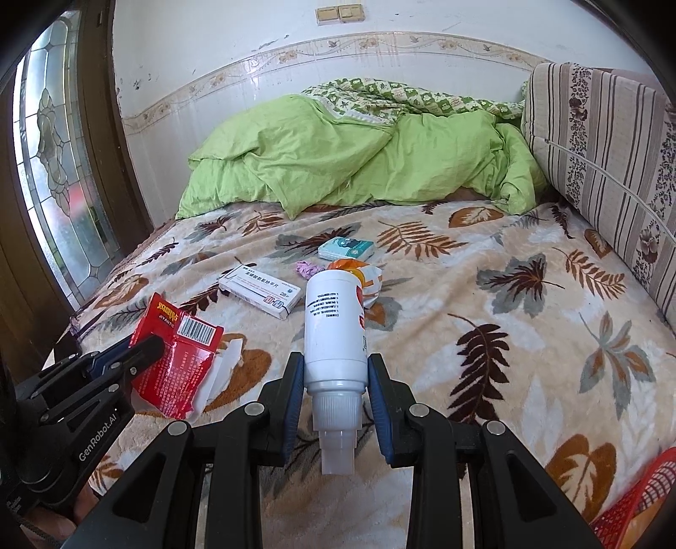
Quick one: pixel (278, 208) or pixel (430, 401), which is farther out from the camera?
Pixel (278, 208) is deeper.
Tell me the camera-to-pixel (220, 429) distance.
0.064 m.
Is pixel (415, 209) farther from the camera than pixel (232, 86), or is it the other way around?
That's pixel (232, 86).
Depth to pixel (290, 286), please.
I'd say 0.339 m.
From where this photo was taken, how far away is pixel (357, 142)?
It's about 0.568 m away.
